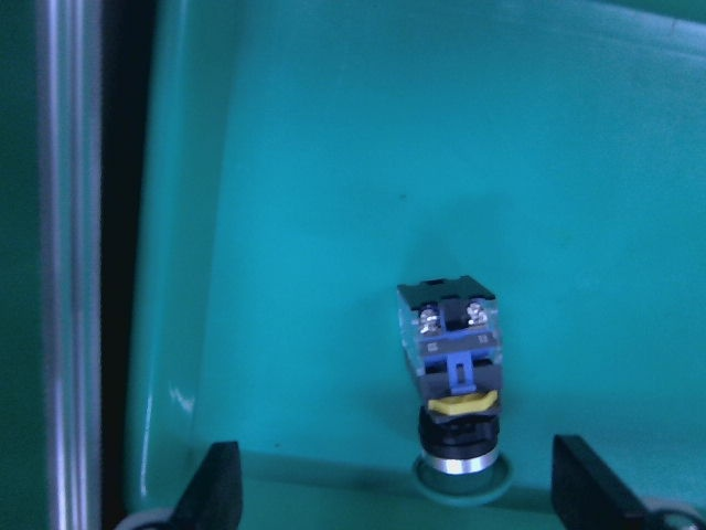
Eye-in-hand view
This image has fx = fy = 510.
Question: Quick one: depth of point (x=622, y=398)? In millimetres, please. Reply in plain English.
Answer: As far as I can tell, point (x=622, y=398) is 219 mm from the camera.

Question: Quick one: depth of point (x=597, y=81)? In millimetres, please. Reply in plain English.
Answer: As far as I can tell, point (x=597, y=81) is 194 mm from the camera.

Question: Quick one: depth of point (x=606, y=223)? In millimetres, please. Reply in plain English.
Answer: As far as I can tell, point (x=606, y=223) is 205 mm from the camera.

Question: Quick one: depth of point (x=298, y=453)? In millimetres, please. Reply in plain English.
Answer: As far as I can tell, point (x=298, y=453) is 218 mm from the camera.

